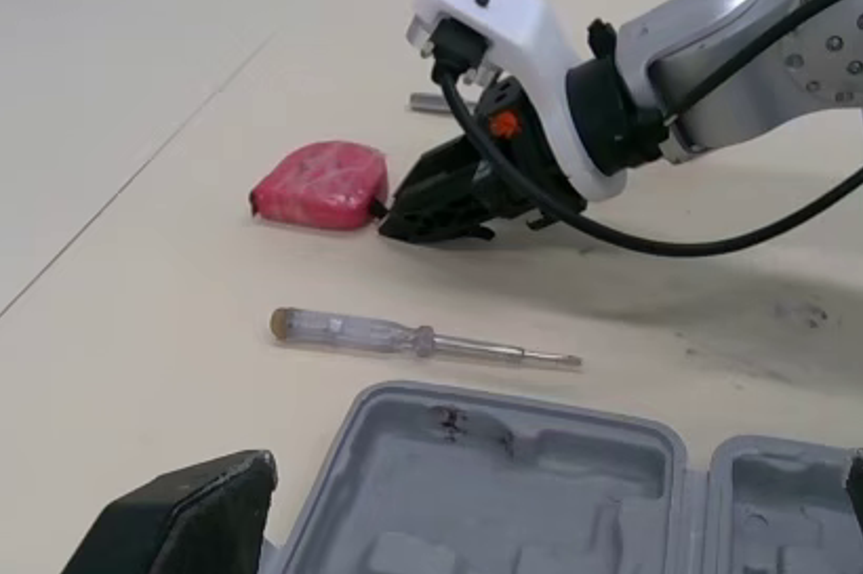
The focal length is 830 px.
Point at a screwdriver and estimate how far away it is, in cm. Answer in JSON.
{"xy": [293, 326], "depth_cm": 34.8}
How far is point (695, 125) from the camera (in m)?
0.31
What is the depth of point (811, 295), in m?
0.36
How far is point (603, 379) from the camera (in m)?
0.33
